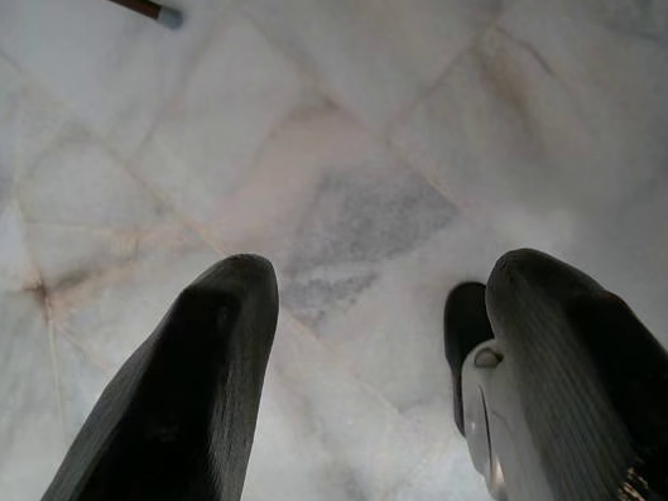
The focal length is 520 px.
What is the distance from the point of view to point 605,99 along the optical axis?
618mm

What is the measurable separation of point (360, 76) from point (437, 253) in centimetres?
25.1

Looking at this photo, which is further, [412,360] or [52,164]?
[52,164]

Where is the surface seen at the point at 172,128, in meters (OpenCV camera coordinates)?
(-0.223, -0.169, 0.712)

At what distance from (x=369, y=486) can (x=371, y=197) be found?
375 millimetres

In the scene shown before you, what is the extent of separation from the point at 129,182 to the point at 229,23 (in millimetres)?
259

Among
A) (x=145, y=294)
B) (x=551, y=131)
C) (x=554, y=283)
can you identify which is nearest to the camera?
(x=554, y=283)

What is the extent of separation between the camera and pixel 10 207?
2.500 feet

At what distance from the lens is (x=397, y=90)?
25.92 inches

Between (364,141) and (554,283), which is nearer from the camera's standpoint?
(554,283)

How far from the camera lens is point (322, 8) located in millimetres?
674

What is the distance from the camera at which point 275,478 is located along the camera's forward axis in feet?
2.272

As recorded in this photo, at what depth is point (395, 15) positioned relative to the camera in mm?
658

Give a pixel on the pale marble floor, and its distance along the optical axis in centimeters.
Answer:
(357,128), 66.7 centimeters

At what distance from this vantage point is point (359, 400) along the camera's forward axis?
0.671 meters

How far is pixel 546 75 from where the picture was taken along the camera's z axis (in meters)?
0.629

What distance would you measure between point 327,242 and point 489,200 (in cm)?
21.3

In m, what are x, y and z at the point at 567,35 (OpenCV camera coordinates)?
(0.291, -0.268, 0.624)
